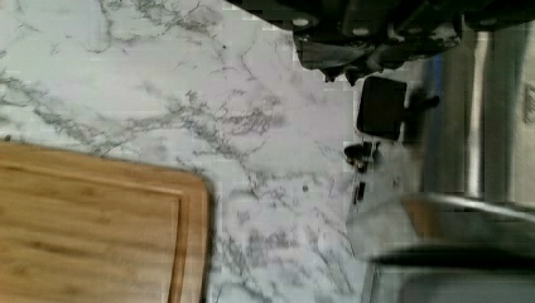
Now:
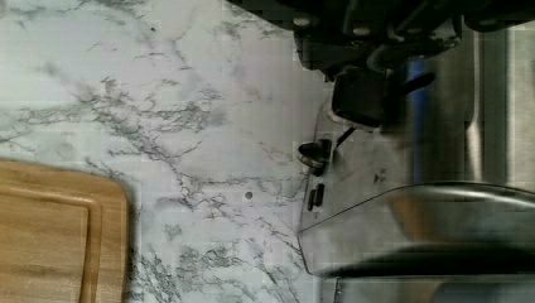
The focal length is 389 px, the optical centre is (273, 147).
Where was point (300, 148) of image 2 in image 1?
[346, 150]
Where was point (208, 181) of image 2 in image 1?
[271, 176]
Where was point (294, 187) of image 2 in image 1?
[345, 181]
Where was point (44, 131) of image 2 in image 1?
[144, 137]
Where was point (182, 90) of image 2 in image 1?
[249, 98]
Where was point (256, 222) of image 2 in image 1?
[312, 212]
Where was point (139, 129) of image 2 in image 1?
[215, 133]
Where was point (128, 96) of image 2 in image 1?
[206, 105]
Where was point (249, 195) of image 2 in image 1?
[305, 188]
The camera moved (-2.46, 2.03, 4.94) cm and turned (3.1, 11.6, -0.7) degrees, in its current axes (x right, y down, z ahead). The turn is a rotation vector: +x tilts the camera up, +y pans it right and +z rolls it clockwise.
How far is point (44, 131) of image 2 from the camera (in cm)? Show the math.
In image 1: (144, 137)
Lens distortion: small
With the camera's turn undone = (144, 137) rotated by (-3.1, -11.6, 0.7) degrees = (49, 156)
Parallax in y = 156 - 131 = 25 px
Pixels from centre = 156 - 147 = 9 px
Depth = (focal length · move down - pixels from centre · move ahead) / parallax = (389 · 2.03 - 9 · 4.94) / 25 = (789.67 - 44.46) / 25 = 745.21 / 25 = 29.8 cm
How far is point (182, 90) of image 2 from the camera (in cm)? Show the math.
In image 1: (249, 98)
Lens distortion: small
With the camera's turn undone = (249, 98) rotated by (-3.1, -11.6, 0.7) degrees = (169, 117)
Parallax in y = 117 - 90 = 27 px
Pixels from centre = 117 - 147 = -30 px
Depth = (focal length · move down - pixels from centre · move ahead) / parallax = (389 · 2.03 - (-30) · 4.94) / 27 = (789.67 - (-148.2)) / 27 = 937.87 / 27 = 34.7 cm
